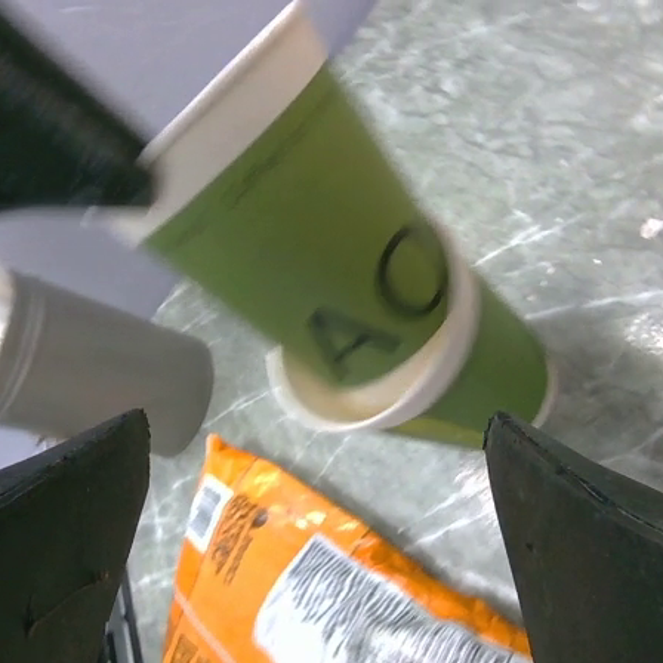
Quick sanity check: is the lidless green cup seen at [284, 210] closer than 3.6 centimetres to the end effector tips?

no

Where does the orange chip bag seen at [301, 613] sit, left or right, with respect to the gripper?

left

